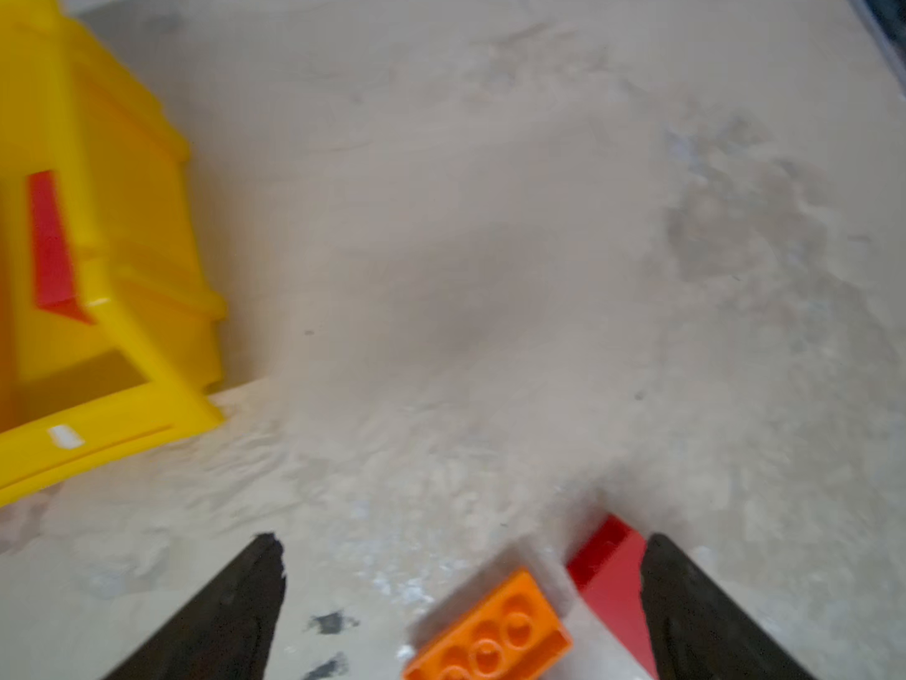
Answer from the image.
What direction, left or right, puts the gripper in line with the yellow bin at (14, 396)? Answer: Left
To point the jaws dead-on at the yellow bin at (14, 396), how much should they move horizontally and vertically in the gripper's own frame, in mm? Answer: 214 mm to the left / 31 mm down
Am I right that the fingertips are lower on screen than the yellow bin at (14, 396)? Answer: Yes
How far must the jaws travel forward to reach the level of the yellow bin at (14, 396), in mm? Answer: 109 mm
